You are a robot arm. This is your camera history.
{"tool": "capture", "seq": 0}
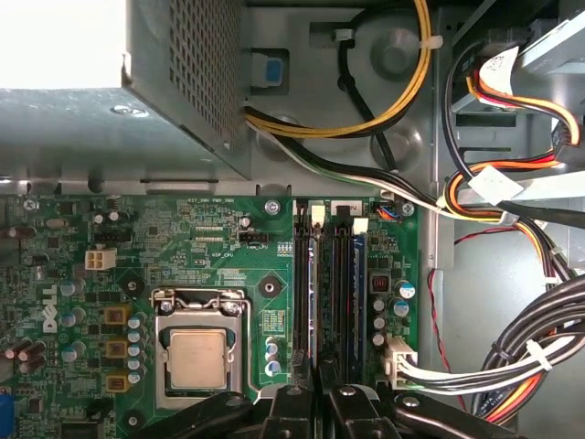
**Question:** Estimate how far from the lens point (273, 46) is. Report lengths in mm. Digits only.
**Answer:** 206

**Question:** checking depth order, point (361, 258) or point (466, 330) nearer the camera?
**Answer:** point (361, 258)

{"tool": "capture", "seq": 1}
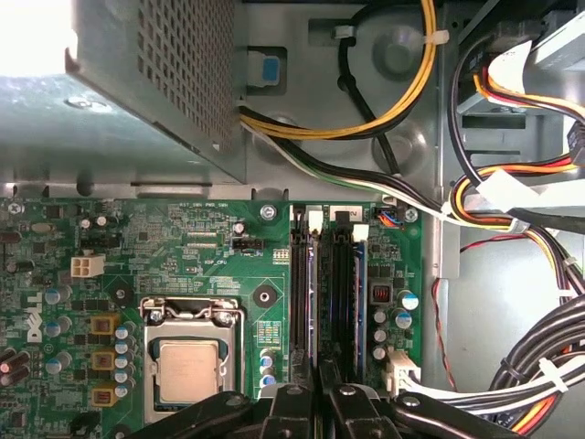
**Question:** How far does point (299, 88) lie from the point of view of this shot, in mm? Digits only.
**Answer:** 196

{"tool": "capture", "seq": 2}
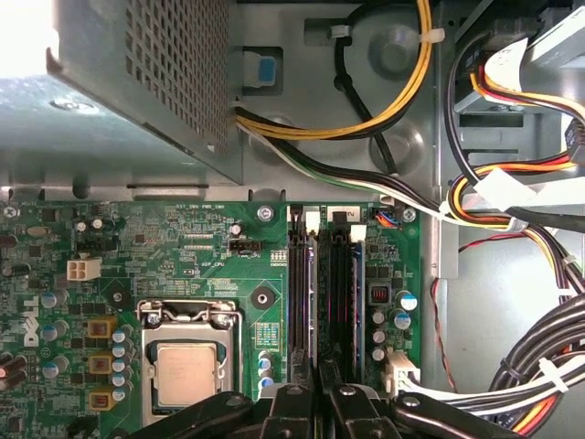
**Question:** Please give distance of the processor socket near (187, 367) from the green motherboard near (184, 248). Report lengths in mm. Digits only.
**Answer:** 60

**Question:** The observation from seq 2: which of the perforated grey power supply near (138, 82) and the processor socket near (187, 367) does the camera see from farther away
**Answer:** processor socket

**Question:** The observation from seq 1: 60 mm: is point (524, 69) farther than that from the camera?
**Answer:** Yes

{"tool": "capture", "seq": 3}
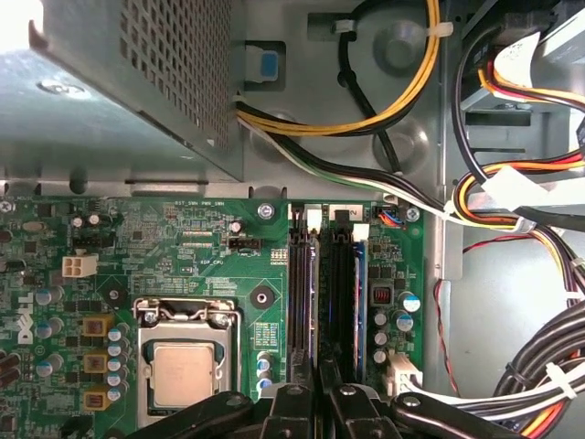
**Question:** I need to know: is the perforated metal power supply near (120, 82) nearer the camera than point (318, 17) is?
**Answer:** Yes

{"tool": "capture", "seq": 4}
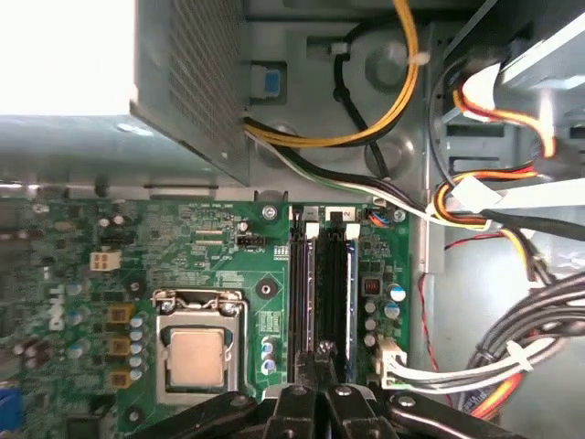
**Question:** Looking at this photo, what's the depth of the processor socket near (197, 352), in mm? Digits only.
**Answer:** 202

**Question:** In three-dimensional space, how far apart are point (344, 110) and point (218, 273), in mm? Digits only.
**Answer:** 120

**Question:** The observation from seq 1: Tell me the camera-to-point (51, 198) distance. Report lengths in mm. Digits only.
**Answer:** 190

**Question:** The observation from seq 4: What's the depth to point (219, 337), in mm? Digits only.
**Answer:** 202

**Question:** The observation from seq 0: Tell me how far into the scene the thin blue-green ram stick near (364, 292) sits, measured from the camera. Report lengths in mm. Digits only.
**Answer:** 179

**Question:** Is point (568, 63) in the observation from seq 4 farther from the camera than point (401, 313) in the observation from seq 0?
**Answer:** No

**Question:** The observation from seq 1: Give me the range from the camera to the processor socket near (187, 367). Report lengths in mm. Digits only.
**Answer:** 183

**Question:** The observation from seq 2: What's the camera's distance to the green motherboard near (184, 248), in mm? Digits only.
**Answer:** 187

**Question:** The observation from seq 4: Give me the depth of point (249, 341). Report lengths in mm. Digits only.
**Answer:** 206

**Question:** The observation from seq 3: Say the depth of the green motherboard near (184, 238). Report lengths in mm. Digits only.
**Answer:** 183

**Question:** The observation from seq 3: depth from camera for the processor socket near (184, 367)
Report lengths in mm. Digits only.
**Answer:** 178

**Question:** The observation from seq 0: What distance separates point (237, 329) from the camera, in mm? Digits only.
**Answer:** 193

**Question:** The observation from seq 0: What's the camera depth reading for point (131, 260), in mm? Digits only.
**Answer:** 198

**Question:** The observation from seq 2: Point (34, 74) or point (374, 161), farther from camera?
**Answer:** point (374, 161)

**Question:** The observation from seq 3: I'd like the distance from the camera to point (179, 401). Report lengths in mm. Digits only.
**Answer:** 179

